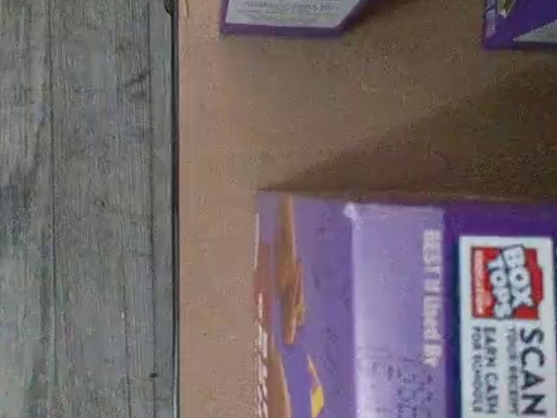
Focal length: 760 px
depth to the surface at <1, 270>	36.1 cm
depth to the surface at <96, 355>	36.7 cm
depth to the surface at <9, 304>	36.2 cm
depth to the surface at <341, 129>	30.6 cm
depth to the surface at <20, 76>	35.8 cm
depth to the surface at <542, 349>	10.4 cm
